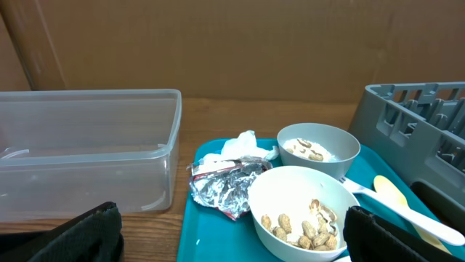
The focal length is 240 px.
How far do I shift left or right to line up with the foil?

left 1.4 centimetres

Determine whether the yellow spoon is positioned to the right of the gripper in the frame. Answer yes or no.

yes

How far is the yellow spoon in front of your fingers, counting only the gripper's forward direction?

18.8 centimetres

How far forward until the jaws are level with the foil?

17.9 centimetres

